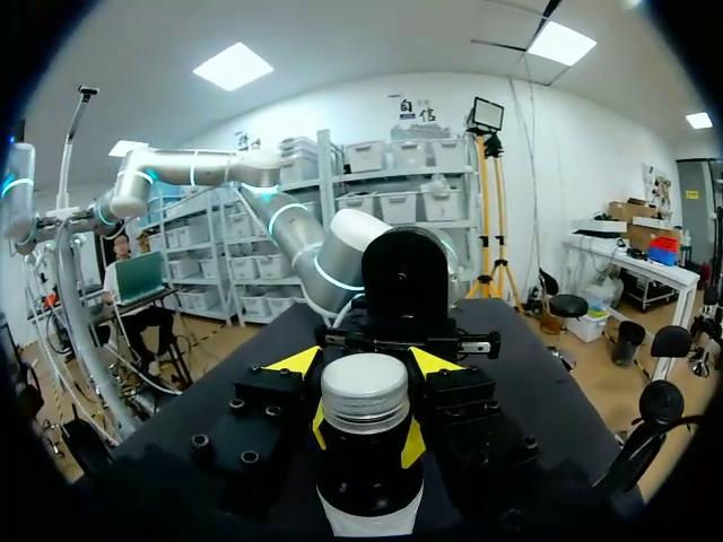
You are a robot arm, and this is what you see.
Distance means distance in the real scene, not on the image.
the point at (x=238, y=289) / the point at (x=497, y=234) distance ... 261 centimeters.
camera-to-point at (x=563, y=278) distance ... 194 centimeters.
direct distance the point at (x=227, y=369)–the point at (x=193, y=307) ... 273 centimeters.
